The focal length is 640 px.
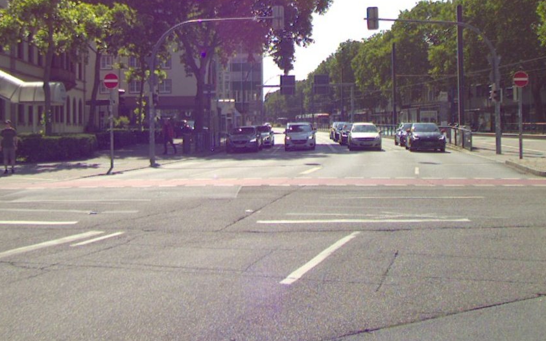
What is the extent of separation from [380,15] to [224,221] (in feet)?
73.7

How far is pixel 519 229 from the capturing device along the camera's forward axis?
884cm

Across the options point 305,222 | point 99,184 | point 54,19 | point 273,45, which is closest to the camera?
point 305,222

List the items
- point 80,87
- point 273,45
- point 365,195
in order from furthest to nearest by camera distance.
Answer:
point 80,87 → point 273,45 → point 365,195

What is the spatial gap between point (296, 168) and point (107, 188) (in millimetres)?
7923

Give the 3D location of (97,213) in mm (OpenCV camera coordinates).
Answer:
(-3015, 717, 10858)

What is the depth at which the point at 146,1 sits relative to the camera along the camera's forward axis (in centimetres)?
3980

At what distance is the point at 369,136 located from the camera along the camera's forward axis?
114 ft

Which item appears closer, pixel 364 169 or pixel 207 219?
pixel 207 219

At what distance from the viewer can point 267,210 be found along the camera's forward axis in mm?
10977

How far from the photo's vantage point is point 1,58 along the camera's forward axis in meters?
38.5

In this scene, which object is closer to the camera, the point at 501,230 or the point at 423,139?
the point at 501,230

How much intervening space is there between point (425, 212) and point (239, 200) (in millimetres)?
3474

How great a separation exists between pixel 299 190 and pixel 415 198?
2741mm

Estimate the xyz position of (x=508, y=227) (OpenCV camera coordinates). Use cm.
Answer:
(311, 71, 906)

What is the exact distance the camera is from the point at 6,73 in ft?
129

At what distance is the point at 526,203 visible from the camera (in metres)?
11.5

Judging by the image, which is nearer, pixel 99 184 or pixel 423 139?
pixel 99 184

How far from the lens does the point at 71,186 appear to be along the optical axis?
1631 cm

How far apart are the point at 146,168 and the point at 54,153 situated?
603cm

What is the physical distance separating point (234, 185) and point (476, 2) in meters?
66.0

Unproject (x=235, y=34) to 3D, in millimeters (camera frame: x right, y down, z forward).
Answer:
(-2812, -9494, 45975)

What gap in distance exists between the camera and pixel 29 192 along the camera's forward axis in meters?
14.8
